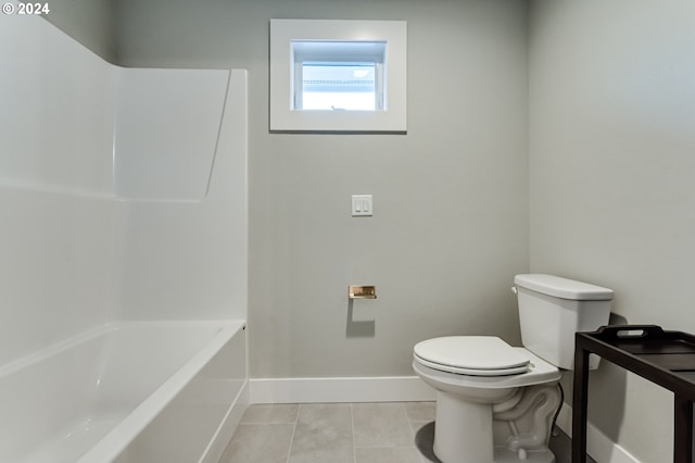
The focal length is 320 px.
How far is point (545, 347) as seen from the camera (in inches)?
53.2

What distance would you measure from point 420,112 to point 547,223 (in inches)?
35.9

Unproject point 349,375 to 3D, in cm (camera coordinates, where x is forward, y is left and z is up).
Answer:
(183, -1, -82)

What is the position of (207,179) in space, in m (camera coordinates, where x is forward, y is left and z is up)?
(1.82, 0.78, 0.29)

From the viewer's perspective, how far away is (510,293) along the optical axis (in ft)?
6.07

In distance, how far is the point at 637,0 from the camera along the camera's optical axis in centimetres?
118

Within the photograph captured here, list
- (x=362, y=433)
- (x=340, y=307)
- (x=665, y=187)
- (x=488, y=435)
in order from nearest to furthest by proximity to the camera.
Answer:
(x=665, y=187) → (x=488, y=435) → (x=362, y=433) → (x=340, y=307)

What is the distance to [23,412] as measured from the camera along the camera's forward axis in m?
1.17

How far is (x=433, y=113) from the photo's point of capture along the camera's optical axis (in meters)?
1.86

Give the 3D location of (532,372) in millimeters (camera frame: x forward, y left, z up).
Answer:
(1271, -729, -554)

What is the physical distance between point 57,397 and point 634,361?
2018 millimetres

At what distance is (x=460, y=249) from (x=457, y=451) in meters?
0.98

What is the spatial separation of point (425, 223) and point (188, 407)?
4.59ft

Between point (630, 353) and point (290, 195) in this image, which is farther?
point (290, 195)

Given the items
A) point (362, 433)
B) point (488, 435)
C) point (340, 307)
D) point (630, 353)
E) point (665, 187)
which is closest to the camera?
point (630, 353)

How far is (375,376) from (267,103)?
167 centimetres

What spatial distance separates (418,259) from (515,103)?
1.06m

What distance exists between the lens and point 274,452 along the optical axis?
1412mm

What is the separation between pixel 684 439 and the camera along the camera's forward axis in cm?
74

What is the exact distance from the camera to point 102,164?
1694 millimetres

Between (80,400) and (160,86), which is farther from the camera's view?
(160,86)

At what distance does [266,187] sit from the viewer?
6.03ft

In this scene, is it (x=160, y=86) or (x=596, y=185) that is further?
(x=160, y=86)
